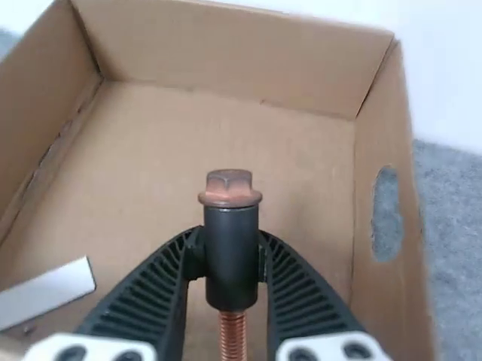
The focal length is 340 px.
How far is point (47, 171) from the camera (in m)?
0.20
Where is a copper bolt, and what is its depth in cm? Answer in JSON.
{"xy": [230, 197], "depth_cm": 10.9}
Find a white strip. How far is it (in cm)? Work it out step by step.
Location: (45, 294)
Edges: (36, 277), (51, 311)
Span in pixels = √((51 − 36)² + (311 − 277)²) = 37 px
Actual span ≈ 1.9 cm
Depth = focal length × actual span ÷ span in pixels = 340 × 1.9 ÷ 37 = 17.5 cm
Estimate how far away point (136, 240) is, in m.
0.18
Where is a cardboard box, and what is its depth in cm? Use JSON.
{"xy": [151, 144], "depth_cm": 21.8}
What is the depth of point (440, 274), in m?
0.19
